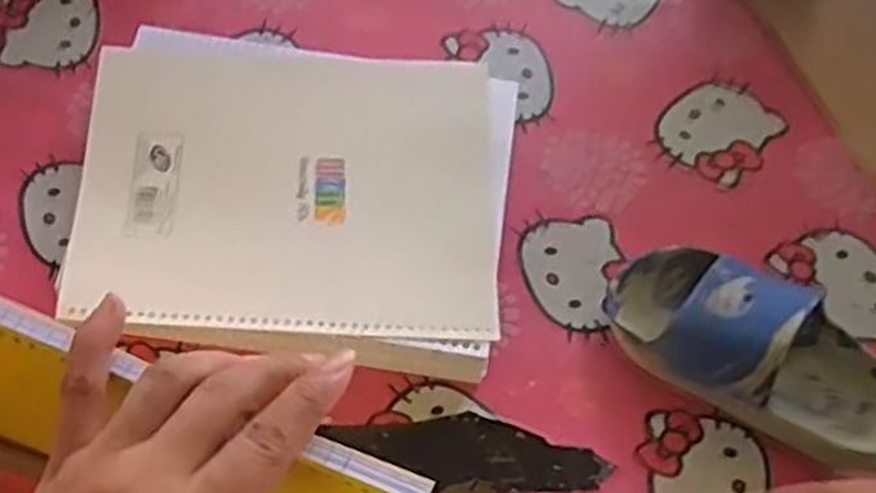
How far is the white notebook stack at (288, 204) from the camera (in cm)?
55.0
